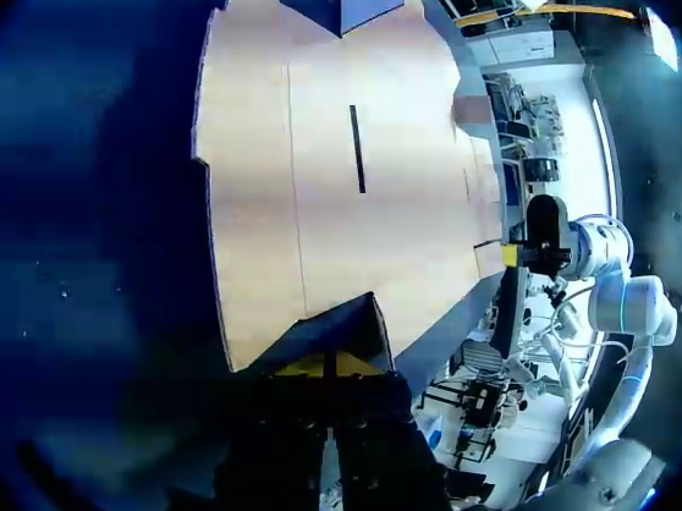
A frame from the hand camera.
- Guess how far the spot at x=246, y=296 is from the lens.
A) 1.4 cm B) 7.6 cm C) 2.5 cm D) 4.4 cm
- B)
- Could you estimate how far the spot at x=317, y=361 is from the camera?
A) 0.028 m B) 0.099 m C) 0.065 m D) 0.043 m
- B)
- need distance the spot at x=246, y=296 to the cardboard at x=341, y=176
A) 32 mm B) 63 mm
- B)
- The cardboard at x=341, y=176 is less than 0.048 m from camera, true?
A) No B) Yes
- A)
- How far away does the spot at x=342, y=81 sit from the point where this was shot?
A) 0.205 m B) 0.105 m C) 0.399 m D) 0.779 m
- B)
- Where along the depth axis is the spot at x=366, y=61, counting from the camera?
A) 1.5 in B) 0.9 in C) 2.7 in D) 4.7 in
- D)
